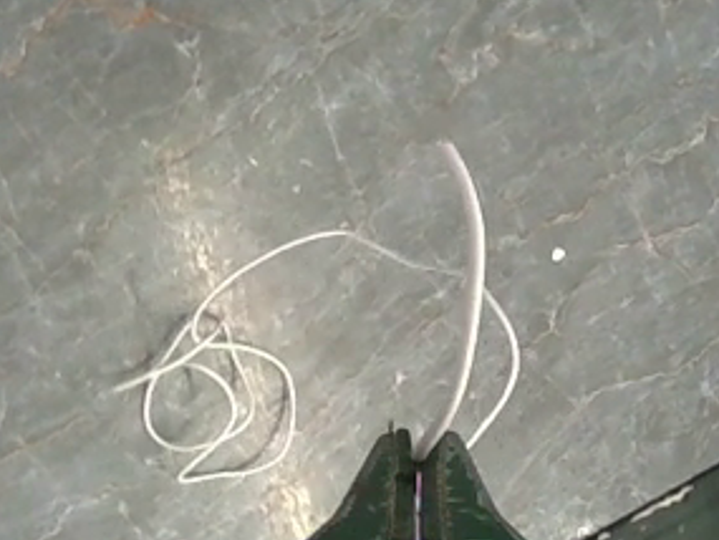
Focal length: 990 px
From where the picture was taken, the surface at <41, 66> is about 360mm away.
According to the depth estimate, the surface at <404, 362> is 438mm from the camera.
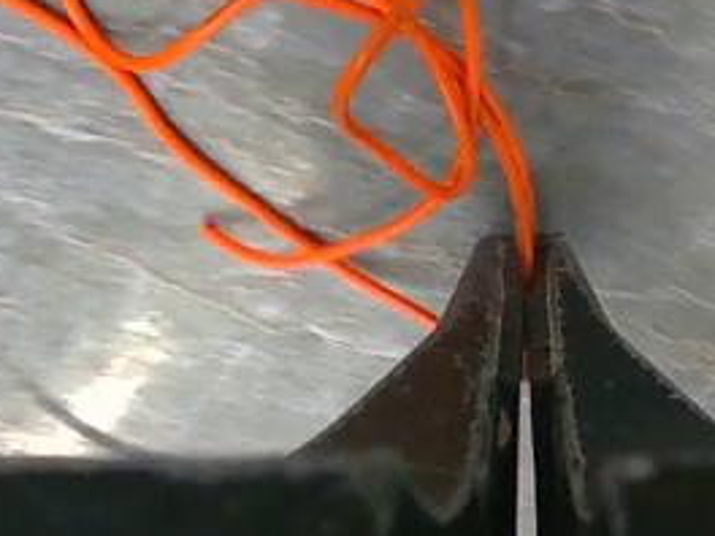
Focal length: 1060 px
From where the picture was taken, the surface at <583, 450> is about 80mm away.
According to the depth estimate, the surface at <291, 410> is 172mm from the camera.
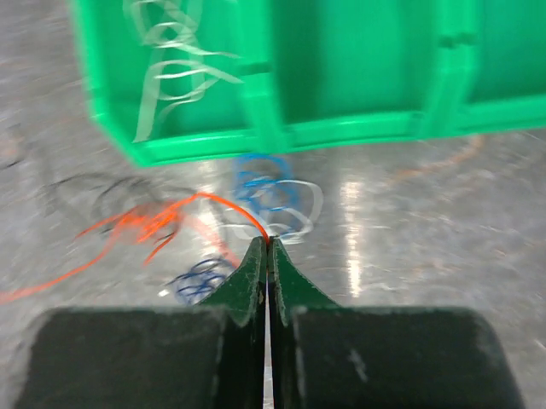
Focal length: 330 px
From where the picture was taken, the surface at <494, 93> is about 256mm away.
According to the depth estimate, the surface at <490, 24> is 250mm from the camera.
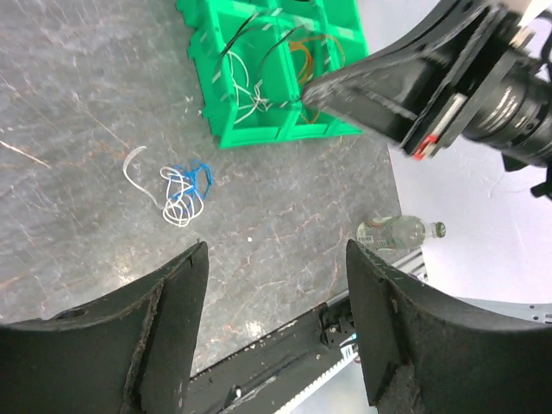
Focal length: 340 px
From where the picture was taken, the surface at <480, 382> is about 56mm away.
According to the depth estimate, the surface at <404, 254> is 820mm from the camera.
